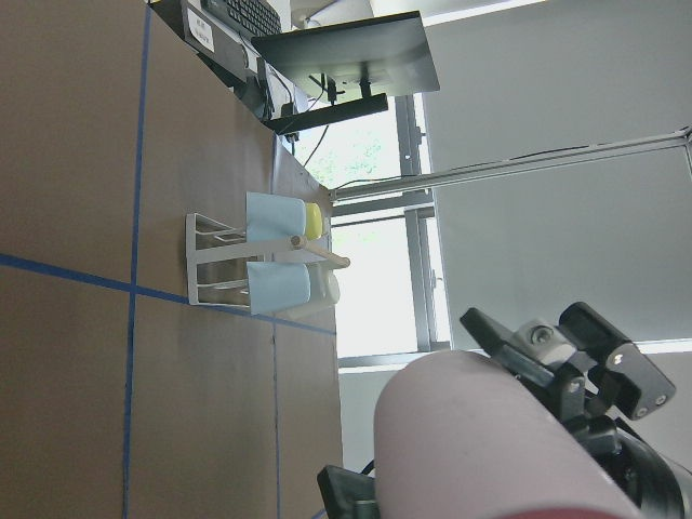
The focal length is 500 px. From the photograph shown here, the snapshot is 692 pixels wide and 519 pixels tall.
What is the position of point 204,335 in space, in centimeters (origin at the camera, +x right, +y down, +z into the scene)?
(-20.6, 10.7, 73.2)

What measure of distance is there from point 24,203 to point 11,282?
76 mm

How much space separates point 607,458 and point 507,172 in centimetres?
115.9

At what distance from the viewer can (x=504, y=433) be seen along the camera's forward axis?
0.149m

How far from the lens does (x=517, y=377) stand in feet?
0.645

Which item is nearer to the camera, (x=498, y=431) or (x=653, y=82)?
(x=498, y=431)

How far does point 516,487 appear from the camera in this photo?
126mm

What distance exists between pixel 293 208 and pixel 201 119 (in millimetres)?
230

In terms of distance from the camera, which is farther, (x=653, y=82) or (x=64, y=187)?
(x=653, y=82)

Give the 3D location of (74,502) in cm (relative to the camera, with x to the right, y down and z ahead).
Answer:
(-26.1, 23.0, 47.9)

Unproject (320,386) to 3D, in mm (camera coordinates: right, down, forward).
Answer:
(-61, 290, 1175)

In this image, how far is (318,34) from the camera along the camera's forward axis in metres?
0.911

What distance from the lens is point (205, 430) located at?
706 millimetres

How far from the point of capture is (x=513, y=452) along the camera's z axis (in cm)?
13.9

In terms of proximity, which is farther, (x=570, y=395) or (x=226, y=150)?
(x=226, y=150)

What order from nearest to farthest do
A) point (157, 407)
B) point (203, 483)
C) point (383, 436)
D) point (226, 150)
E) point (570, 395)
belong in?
point (383, 436) → point (570, 395) → point (157, 407) → point (203, 483) → point (226, 150)

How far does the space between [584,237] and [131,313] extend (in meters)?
2.182

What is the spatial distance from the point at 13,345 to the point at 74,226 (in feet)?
0.454

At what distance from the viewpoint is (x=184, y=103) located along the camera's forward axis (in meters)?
0.753

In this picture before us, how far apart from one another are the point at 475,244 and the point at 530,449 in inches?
93.33

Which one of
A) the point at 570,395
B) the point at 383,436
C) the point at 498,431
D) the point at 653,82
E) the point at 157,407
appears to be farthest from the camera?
the point at 653,82

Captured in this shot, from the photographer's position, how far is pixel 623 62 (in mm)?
2342

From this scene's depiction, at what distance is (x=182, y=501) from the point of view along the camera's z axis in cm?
63.7
